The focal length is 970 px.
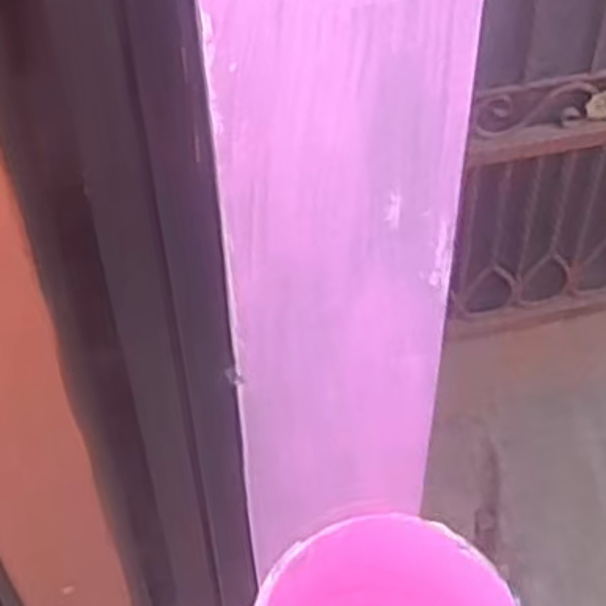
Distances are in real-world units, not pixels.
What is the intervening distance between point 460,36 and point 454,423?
1.43m

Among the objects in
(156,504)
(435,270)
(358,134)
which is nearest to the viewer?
(358,134)

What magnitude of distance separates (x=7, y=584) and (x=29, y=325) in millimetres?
348

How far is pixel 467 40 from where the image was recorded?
1.807ft

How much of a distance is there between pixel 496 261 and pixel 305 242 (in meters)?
1.35

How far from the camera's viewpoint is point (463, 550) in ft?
2.07

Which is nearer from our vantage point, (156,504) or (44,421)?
(44,421)

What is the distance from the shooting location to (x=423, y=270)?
692 millimetres

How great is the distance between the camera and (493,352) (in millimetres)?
1978

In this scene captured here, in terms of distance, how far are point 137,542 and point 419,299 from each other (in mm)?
378

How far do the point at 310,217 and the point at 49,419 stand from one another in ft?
0.88

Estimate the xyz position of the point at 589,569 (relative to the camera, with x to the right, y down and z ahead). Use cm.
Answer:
(49.8, 45.8, 176.1)

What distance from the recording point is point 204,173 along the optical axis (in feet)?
1.89

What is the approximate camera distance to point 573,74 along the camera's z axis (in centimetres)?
160.9

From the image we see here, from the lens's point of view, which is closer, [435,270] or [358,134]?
[358,134]

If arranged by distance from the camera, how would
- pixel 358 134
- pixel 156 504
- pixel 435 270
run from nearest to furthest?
pixel 358 134, pixel 435 270, pixel 156 504

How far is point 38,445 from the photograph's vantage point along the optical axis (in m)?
0.76

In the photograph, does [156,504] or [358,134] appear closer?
[358,134]

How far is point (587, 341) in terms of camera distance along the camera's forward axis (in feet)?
6.68

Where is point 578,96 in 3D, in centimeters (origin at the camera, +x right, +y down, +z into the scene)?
(47.3, -35.6, 165.0)

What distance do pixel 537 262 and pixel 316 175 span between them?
1452mm

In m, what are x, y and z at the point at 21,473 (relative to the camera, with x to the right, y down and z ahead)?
(-0.223, 0.133, 0.780)

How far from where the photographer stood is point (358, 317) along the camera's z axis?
0.70 m
